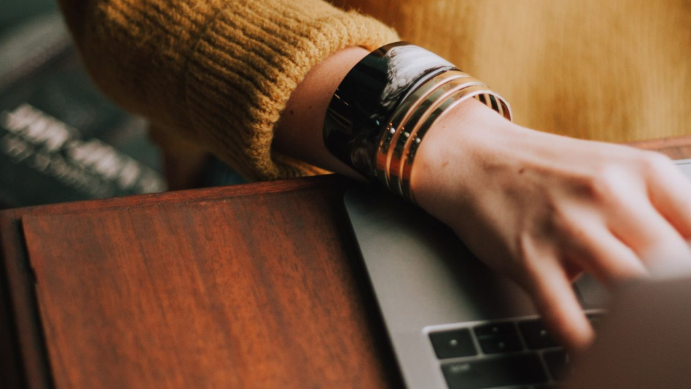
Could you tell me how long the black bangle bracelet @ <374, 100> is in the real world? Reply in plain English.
Roughly 2.4 inches.
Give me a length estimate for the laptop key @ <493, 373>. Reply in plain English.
I'd guess 1.4 inches.
